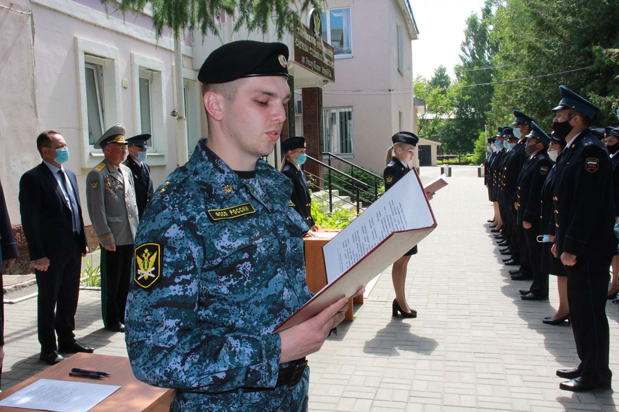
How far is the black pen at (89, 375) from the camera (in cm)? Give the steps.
Edge pixels: (68, 374), (105, 377)
Real size across the view ≈ 16.8 cm
Size in the image = √((105 − 68)² + (377 − 374)²) = 37 px
Focal length ≈ 520 px
Distance from the camera = focal length × real size ÷ size in the image = 520 × 16.8 ÷ 37 = 236.1 cm
